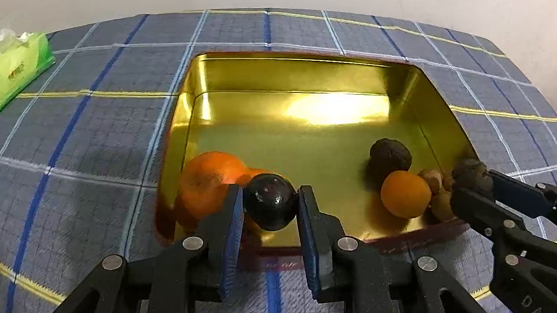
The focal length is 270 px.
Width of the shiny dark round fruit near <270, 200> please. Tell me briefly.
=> About 0.025 metres, judging by the image.
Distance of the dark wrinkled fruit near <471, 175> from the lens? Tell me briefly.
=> Approximately 0.127 metres.
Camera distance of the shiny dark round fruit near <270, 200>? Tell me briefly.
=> Estimated at 0.108 metres.
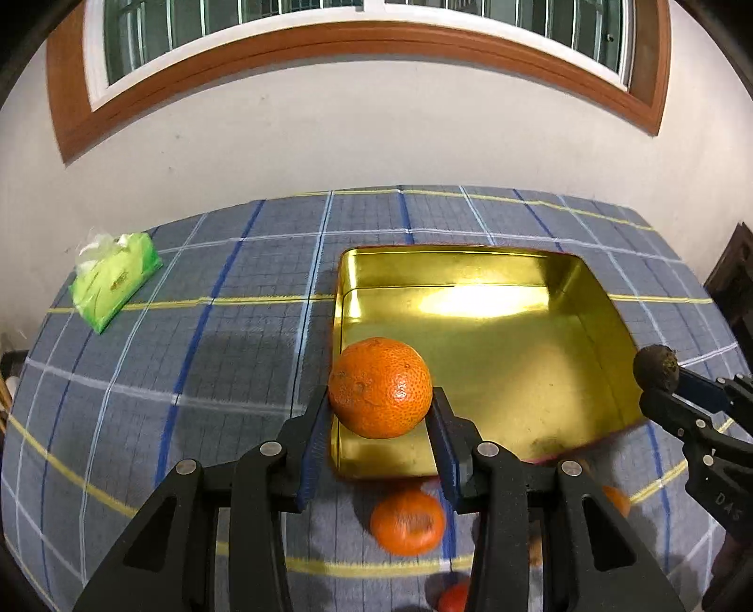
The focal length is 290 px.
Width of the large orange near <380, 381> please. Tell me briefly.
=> About 0.038 metres, judging by the image.
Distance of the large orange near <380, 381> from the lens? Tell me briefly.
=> Approximately 0.099 metres.
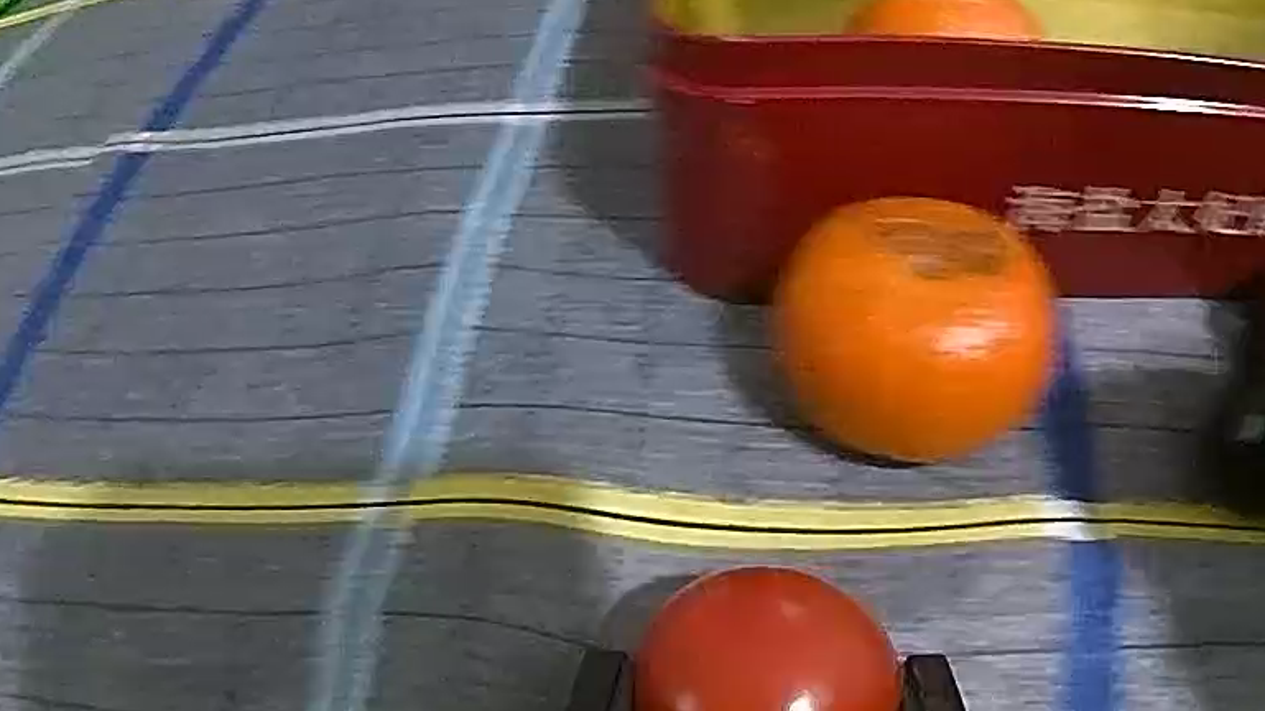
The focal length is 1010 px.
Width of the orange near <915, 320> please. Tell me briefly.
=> About 0.040 metres, judging by the image.
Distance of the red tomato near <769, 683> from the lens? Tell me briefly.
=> Approximately 0.104 metres.
